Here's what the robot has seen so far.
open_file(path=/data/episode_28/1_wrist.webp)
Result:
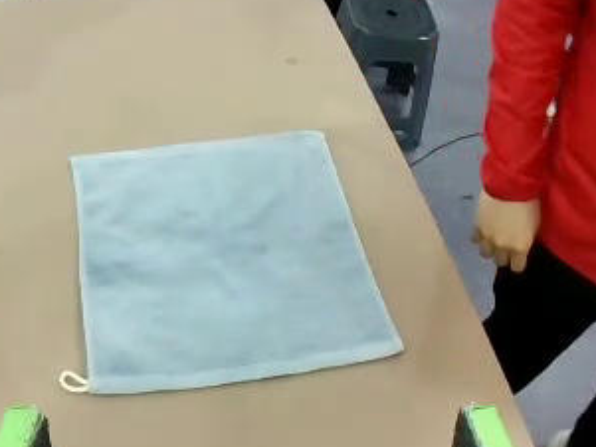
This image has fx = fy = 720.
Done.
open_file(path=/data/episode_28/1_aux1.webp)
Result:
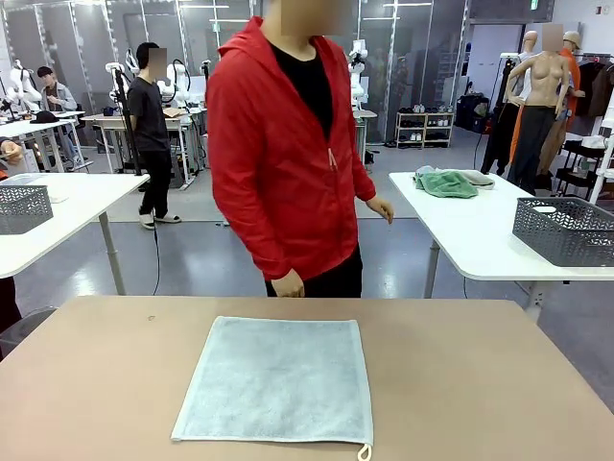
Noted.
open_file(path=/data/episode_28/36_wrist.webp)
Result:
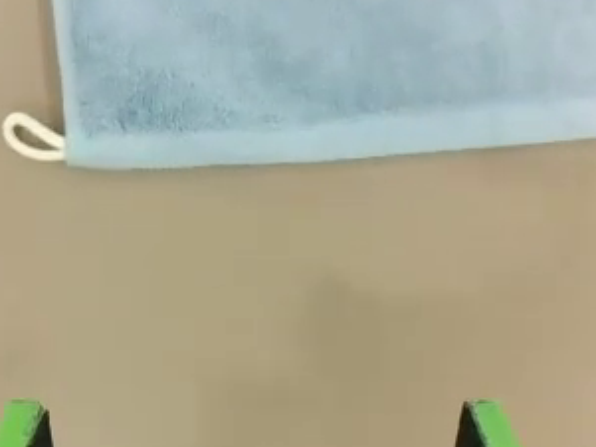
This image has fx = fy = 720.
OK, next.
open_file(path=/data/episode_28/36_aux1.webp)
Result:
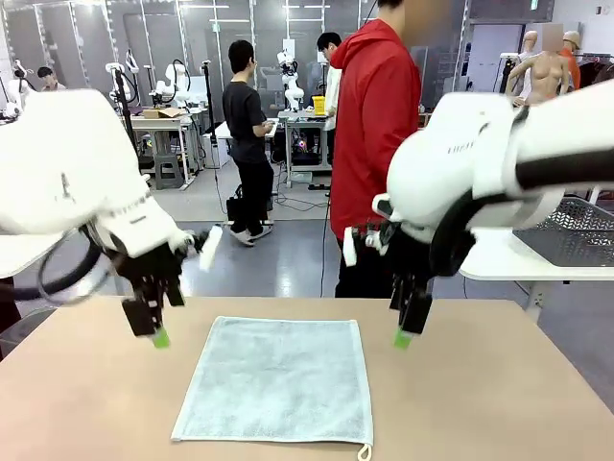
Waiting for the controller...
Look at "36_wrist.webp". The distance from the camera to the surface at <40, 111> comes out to 306 mm.
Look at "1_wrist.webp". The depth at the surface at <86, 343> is 734 mm.
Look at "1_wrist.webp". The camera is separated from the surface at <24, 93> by 960 mm.
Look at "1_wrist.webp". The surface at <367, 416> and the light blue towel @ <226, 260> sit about 243 mm from each other.
